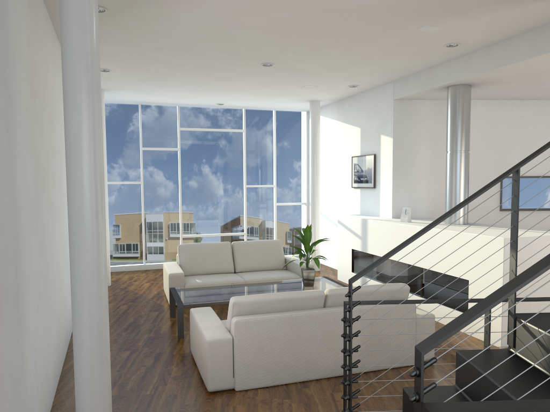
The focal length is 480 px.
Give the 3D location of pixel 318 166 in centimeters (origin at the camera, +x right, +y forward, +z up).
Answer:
(61, 670, 74)

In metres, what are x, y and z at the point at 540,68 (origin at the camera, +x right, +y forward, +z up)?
(2.21, 3.97, 1.25)

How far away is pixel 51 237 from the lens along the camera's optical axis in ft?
9.66

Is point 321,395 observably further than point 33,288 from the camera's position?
Yes

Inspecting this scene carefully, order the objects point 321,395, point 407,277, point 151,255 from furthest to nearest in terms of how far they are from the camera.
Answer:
point 151,255 > point 407,277 > point 321,395

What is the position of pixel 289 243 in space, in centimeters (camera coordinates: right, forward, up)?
(24, 778, -41)

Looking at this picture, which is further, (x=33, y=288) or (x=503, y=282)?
(x=503, y=282)

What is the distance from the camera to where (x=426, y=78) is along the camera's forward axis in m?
4.84

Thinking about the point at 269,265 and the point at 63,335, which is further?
the point at 269,265

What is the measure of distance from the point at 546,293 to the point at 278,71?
317 cm

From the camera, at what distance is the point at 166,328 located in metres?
4.18

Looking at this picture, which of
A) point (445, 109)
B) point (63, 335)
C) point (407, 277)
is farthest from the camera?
point (445, 109)

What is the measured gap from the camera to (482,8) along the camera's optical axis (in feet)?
10.3

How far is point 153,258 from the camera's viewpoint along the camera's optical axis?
279 inches

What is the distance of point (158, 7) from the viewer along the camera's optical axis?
308 cm

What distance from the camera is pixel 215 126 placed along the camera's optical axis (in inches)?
285

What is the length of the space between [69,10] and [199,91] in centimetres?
410

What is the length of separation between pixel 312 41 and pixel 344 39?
25 centimetres

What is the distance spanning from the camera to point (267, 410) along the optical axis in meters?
2.66

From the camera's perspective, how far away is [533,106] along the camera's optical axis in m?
5.50

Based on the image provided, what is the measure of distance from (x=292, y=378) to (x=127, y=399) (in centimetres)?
100

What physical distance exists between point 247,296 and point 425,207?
128 inches

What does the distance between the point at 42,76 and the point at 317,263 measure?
2660 mm
